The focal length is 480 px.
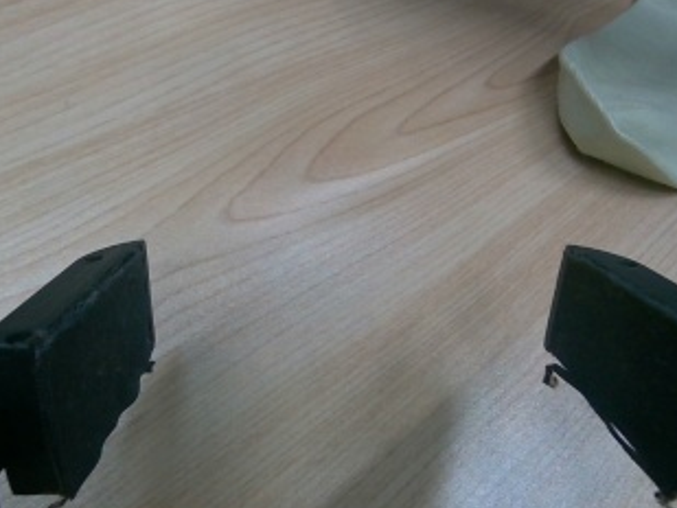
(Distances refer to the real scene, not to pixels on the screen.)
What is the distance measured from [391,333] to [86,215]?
0.271 feet

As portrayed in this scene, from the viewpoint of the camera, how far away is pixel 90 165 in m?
0.12

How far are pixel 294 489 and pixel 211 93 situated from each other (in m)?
0.12

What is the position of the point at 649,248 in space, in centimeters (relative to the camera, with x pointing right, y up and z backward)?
(9.6, 0.2, -15.4)

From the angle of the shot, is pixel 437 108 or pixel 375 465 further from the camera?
pixel 437 108

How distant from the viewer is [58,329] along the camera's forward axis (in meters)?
0.06

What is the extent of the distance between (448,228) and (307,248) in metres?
0.04

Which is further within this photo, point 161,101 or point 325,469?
point 161,101

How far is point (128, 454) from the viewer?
0.09 meters

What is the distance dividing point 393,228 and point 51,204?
0.09 m

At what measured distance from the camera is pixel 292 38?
173 mm

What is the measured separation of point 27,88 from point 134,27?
44 mm

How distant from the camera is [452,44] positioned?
0.19m

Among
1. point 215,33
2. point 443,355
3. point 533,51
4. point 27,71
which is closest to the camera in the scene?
point 443,355

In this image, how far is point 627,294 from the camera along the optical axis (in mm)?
77

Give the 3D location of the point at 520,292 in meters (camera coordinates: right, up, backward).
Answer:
(0.049, -0.010, -0.133)

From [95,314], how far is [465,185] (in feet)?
0.38

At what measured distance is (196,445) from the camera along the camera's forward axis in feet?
0.31

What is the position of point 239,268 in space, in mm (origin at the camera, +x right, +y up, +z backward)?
(-25, -4, -118)

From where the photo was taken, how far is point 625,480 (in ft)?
0.36

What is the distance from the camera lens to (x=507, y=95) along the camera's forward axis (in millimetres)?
181

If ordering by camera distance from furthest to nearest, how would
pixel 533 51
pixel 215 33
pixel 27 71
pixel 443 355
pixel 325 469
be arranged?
pixel 533 51, pixel 215 33, pixel 27 71, pixel 443 355, pixel 325 469

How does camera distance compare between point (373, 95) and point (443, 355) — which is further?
point (373, 95)
